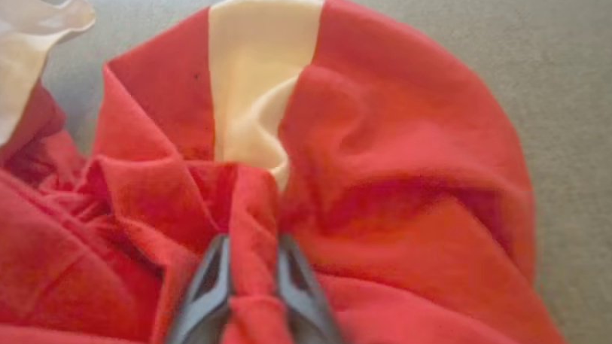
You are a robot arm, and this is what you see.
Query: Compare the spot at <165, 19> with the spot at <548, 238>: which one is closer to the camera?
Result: The spot at <548, 238>
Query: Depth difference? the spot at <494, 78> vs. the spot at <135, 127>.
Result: 2.5 inches
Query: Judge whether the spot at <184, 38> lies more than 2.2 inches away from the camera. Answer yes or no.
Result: Yes
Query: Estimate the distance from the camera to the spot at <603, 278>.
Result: 4.5 inches
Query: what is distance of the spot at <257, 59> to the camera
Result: 5.0 inches
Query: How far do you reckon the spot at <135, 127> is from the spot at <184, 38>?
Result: 1.6 inches
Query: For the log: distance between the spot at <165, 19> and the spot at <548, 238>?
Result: 8.7 inches
